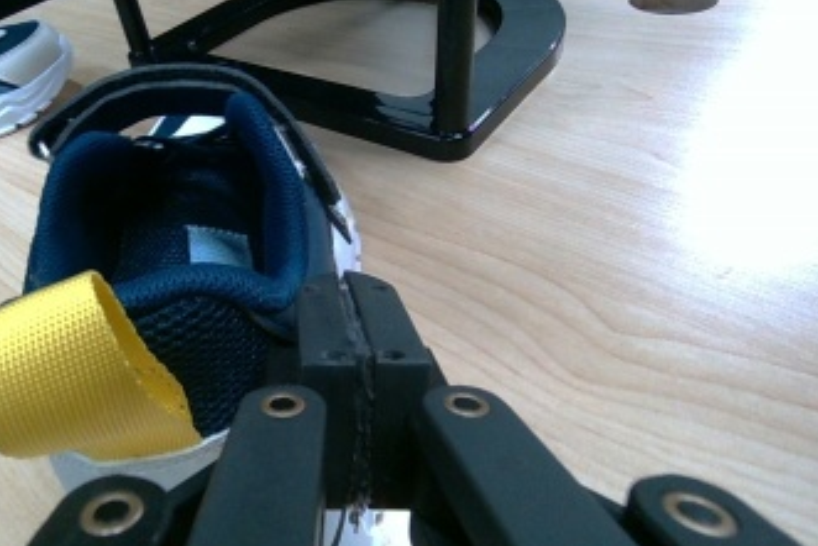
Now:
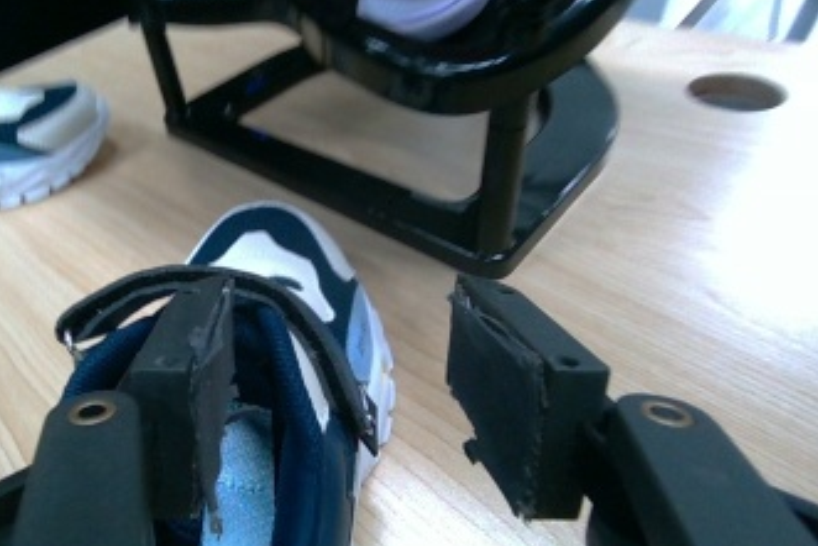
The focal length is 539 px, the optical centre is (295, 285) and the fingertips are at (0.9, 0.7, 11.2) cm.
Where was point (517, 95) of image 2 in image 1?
out of view
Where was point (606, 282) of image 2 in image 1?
[560, 154]
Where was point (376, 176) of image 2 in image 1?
[340, 83]
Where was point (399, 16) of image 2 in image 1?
out of view
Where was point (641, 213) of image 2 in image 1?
[590, 99]
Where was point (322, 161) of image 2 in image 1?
[286, 76]
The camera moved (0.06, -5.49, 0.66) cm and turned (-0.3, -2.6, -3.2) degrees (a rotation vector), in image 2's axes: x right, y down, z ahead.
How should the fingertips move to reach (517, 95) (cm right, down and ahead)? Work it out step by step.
Same point in image 1: out of view, so can't triangulate
Depth ~ 18.9 cm
Right of the camera = (x - centre x) * depth / focal length = (517 - 295) * 18.9 / 539 = 7.8 cm
Down from the camera = (y - centre y) * depth / focal length = (95 - 285) * 18.9 / 539 = -6.7 cm
Offset = (right, down, depth) - fingertips = (7.8, -6.7, 18.9) - (0.9, 0.7, 11.2) = (6.9, -7.4, 7.7) cm
Between the fingers? no
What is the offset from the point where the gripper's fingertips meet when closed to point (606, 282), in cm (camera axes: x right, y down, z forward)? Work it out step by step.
Same point in image 1: (560, 154)
Lens distortion: small
Corrected for the turn = (560, 154) rotated by (0.3, 2.6, 3.2) degrees = (599, 164)
Shift in y = 164 - 282 = -118 px
Pixels from centre = 164 - 285 = -121 px
Depth = (focal length * move down - pixels from centre * move ahead) / shift = (539 * (-5.49) - (-121) * 0.66) / (-118) = (-2959.11 - (-79.86)) / (-118) = -2879.25 / (-118) = 24.4 cm
Right of the camera = (x - centre x) * depth / focal length = (606 - 295) * 24.4 / 539 = 14.1 cm
Down from the camera = (y - centre y) * depth / focal length = (282 - 285) * 24.4 / 539 = -0.1 cm
Offset = (right, down, depth) - fingertips = (14.1, -0.1, 24.4) - (0.9, 0.7, 11.2) = (13.2, -0.8, 13.2) cm
Between the fingers? no
